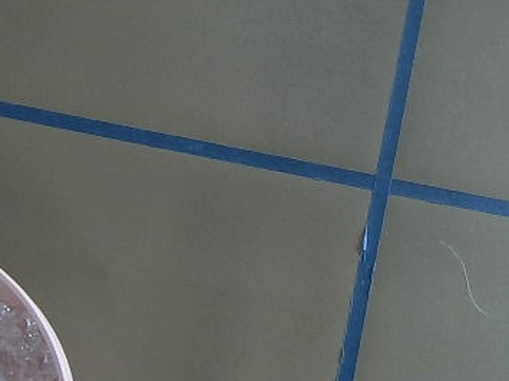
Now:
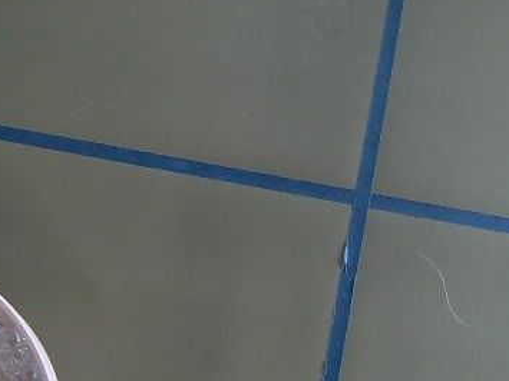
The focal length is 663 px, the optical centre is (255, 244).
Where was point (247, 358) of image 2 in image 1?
[262, 346]
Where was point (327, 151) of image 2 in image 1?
[347, 134]
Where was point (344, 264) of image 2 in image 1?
[363, 251]
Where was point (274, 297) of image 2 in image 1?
[291, 284]
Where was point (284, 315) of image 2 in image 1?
[301, 303]
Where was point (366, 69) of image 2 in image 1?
[388, 50]
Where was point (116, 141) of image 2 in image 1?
[130, 121]
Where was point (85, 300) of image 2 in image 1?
[96, 284]
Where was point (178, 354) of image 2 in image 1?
[191, 341]
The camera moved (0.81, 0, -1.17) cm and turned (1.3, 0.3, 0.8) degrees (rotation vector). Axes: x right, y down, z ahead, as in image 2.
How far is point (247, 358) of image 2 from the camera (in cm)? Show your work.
Same point in image 1: (262, 346)
Lens distortion: small
With the camera's turn undone = (262, 346) rotated by (-1.3, -0.3, -0.8) degrees = (260, 361)
Disparity in x = 260 - 247 = 13 px
Pixels from centre = 260 - 255 = 5 px
Depth = (focal length * move right - pixels from centre * move ahead) / disparity = (663 * 0.81 - 5 * (-1.17)) / 13 = (537.03 - (-5.85)) / 13 = 542.88 / 13 = 41.8 cm
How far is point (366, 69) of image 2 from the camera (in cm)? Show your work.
Same point in image 1: (388, 50)
Lens distortion: small
With the camera's turn undone = (388, 50) rotated by (-1.3, -0.3, -0.8) degrees = (381, 65)
Disparity in x = 381 - 366 = 15 px
Pixels from centre = 381 - 255 = 126 px
Depth = (focal length * move right - pixels from centre * move ahead) / disparity = (663 * 0.81 - 126 * (-1.17)) / 15 = (537.03 - (-147.42)) / 15 = 684.45 / 15 = 45.6 cm
